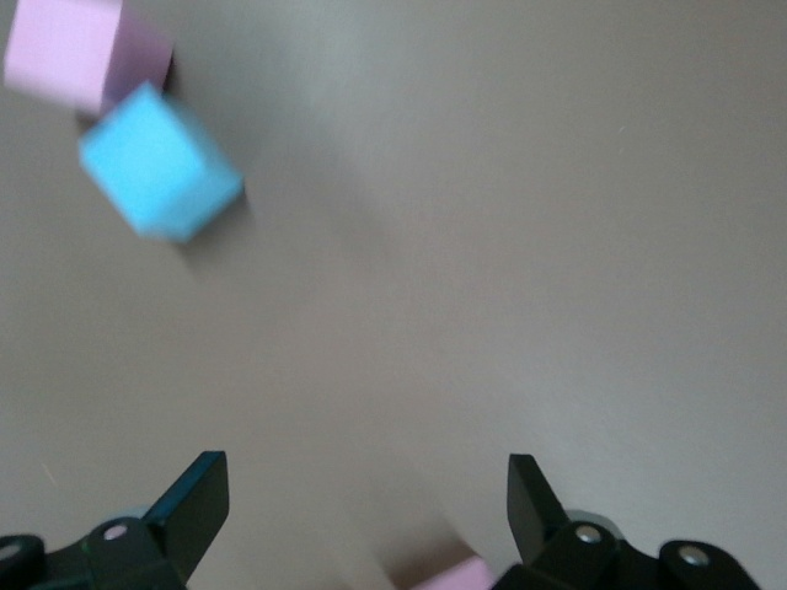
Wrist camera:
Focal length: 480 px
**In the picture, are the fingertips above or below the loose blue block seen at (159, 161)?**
below

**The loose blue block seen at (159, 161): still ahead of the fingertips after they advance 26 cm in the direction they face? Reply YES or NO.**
NO

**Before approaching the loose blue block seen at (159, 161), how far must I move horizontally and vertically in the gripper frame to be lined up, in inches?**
5.3 to the left, then 5.3 up

